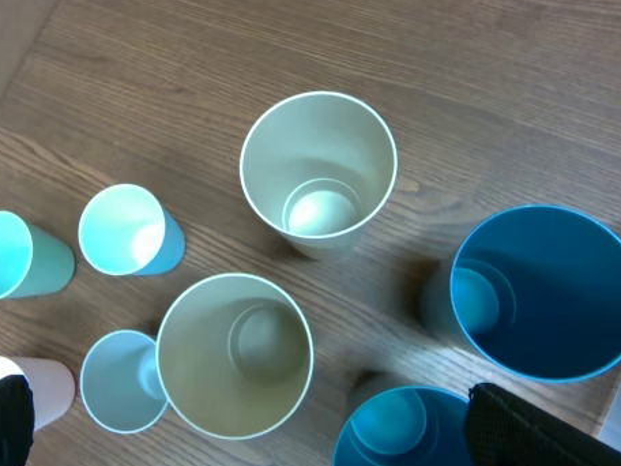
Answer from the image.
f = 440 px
What's the forward offset of the blue cup at pixel (534, 296) from the fingertips along the tool axis in mm? Just the number. 188
How far do the fingertips need to slide left or right to match up with the blue cup at pixel (534, 296) in mm? Just the number. Count right as positive. 195
